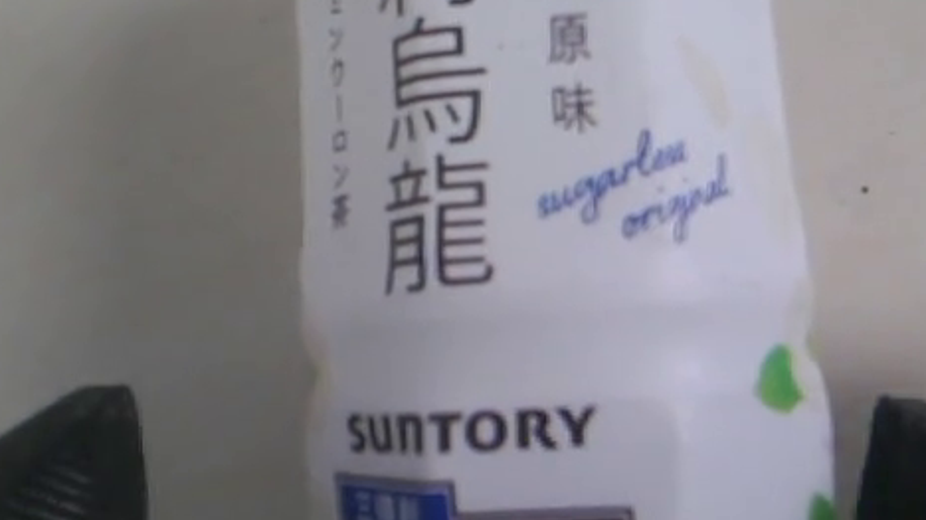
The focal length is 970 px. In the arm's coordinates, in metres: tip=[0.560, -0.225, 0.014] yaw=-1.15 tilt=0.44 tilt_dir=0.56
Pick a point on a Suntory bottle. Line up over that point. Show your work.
Suntory bottle: pixel (549, 267)
Spot straight below the gripper: (517, 462)
Offset right in the image ≈ 0.004 m
Offset up in the image ≈ 0.023 m
Image right, in the arm's axes = (cos(yaw), sin(yaw)) = (cos(-1.15), sin(-1.15)) = (0.408, -0.913)
Image up, in the arm's axes = (-sin(yaw), cos(yaw)) = (0.913, 0.408)
Move = offset right × image right + offset up × image up = 0.004 × (0.408, -0.913) + 0.023 × (0.913, 0.408) = (0.023, 0.006) m
Target = tip + move = (0.560, -0.225) + (0.023, 0.006) = (0.583, -0.219) m
Length of the move = √(0.023² + 0.006²) = 0.024 m
Lined up before the move (within 0.02 m)? 0.024 ≥ 0.02, so no
